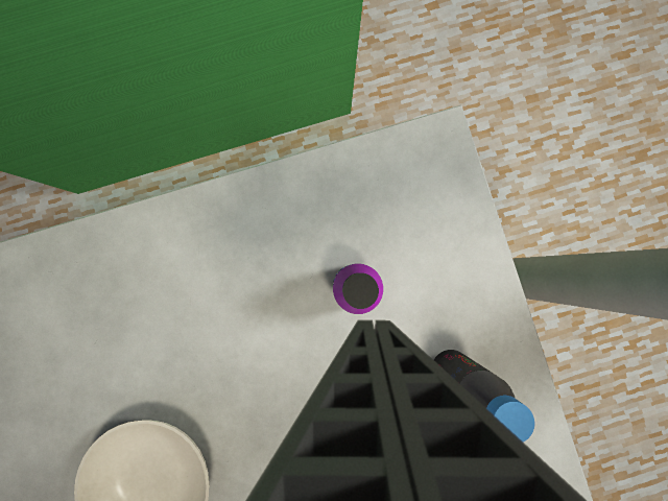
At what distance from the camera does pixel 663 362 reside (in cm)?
112.7

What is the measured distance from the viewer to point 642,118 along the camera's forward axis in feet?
3.845

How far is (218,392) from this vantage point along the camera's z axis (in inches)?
15.09

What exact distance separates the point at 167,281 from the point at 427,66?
1.148 meters

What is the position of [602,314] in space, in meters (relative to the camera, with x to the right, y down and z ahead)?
(0.878, 0.210, 1.135)

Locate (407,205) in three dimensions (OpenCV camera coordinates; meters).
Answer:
(0.084, -0.052, 0.395)

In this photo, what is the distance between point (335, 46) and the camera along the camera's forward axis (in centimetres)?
79.4

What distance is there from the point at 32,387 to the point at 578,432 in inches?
55.27

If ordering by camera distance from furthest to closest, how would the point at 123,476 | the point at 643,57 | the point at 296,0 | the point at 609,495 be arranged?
the point at 643,57, the point at 609,495, the point at 296,0, the point at 123,476

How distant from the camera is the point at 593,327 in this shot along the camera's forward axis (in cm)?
113.3

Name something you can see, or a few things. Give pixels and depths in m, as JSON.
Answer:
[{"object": "bowl", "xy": [143, 466], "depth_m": 0.375}, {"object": "bottle", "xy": [358, 288], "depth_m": 0.289}]

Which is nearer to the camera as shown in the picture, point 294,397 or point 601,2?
point 294,397

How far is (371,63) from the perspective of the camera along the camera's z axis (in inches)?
46.52

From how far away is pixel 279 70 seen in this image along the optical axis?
2.690 feet

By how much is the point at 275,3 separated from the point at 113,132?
52.6cm

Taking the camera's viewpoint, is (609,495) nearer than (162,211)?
No

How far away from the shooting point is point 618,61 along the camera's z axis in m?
1.183

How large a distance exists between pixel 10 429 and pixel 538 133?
56.41 inches
